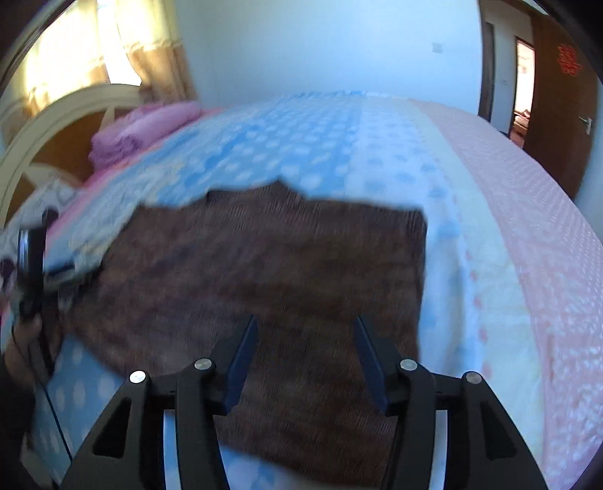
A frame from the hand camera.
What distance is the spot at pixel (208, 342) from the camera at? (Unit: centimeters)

16.3 cm.

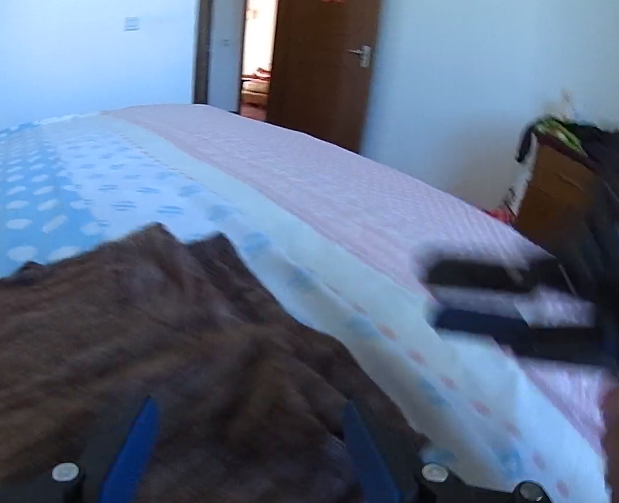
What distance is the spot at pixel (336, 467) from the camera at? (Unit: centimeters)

16.4 cm.

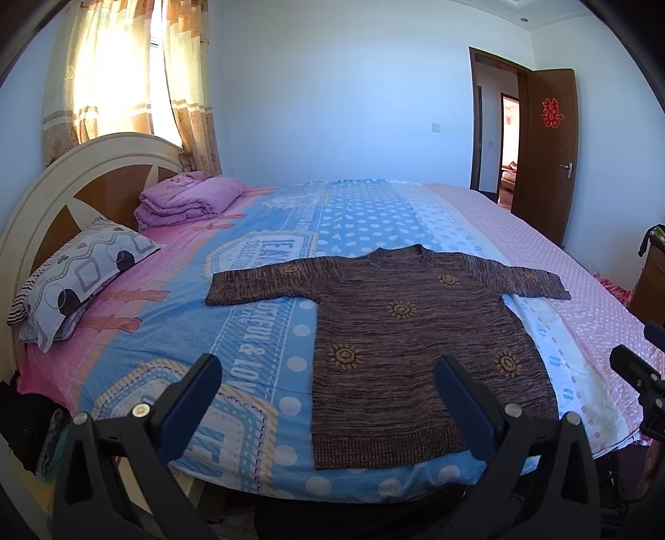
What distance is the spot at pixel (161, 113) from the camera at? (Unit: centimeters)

101.8 cm.

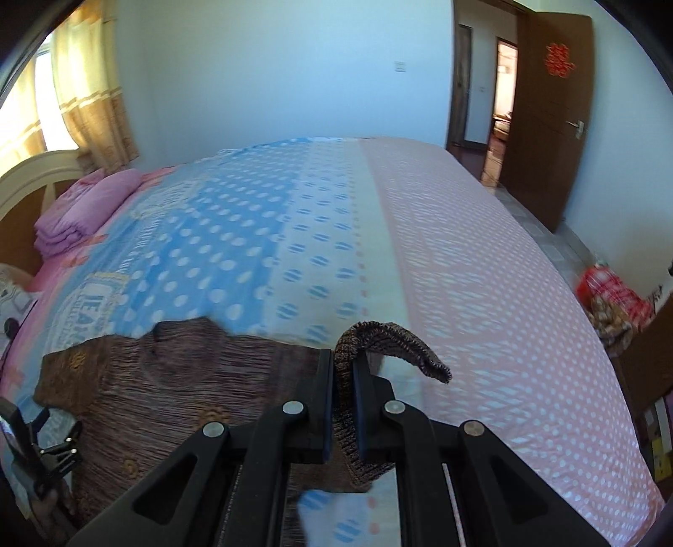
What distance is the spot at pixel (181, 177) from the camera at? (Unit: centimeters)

91.0 cm.

